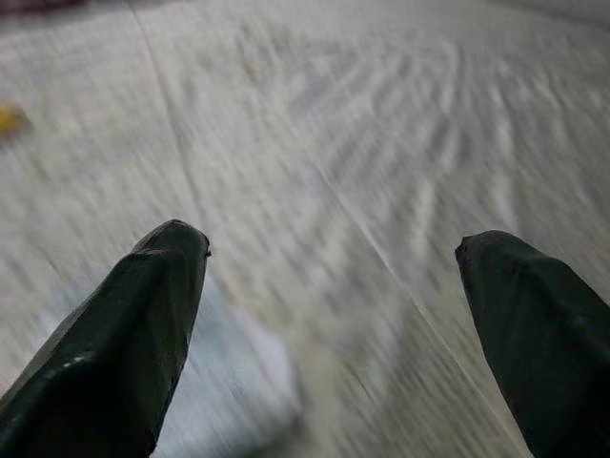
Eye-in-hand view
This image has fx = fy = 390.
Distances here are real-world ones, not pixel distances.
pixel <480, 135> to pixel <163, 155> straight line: 12.5 in.
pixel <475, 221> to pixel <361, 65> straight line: 12.1 in.
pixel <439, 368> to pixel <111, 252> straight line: 7.3 in.
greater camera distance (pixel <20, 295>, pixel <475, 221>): Pixel <475, 221>.
